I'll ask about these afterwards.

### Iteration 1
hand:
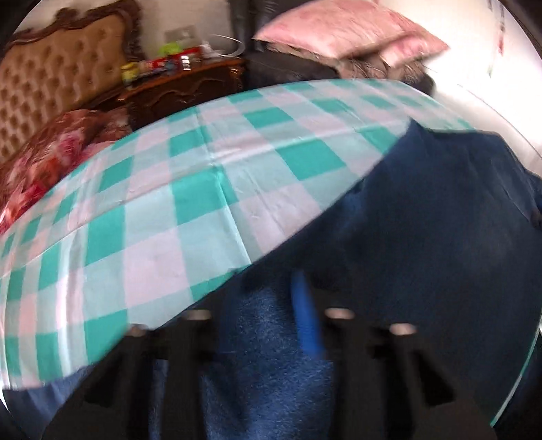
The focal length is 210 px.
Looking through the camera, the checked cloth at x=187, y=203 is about 183 millimeters away.

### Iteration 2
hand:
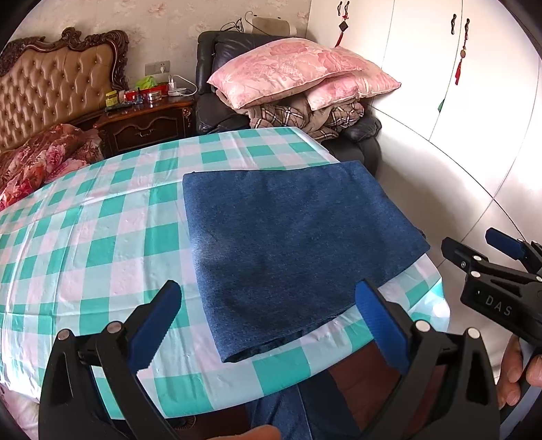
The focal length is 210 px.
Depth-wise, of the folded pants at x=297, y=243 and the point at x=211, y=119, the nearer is the folded pants at x=297, y=243.
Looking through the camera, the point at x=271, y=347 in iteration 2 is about 202 millimeters away.
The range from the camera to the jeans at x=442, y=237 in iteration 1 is 124 millimeters.
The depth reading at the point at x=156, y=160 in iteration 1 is 235 millimeters.
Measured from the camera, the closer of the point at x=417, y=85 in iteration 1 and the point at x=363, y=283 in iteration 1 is the point at x=363, y=283 in iteration 1.
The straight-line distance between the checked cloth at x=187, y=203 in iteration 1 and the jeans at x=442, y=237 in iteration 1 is 217 millimeters.
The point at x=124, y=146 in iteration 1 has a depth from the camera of 277 millimeters.
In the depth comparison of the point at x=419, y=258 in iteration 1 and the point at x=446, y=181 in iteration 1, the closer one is the point at x=419, y=258 in iteration 1.
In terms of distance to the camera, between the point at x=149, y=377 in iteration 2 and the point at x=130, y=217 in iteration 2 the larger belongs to the point at x=130, y=217 in iteration 2.
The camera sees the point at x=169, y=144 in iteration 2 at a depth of 516 millimeters.
